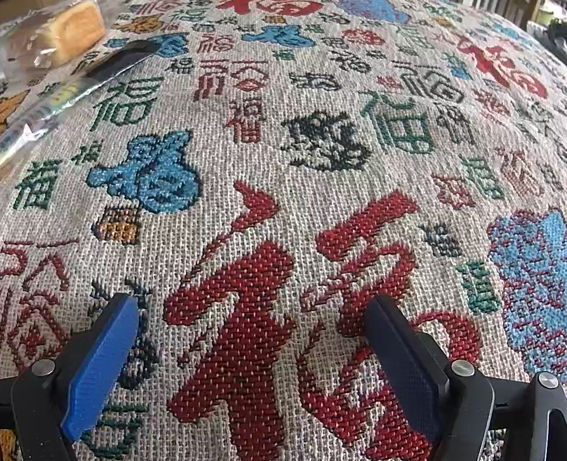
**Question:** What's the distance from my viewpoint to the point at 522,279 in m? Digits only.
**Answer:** 0.133

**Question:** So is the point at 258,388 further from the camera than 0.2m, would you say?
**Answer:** No.

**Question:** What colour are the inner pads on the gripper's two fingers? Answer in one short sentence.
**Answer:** The pads are blue.

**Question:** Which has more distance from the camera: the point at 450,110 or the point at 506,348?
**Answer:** point at 450,110

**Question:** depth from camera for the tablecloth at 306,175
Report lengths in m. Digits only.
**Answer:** 0.159

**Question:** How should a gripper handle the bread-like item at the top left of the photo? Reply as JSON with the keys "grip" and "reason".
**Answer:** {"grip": "gentle", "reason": "It looks soft and could be crushed by a hard squeeze."}

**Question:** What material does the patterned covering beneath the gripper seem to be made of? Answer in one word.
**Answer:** Fabric

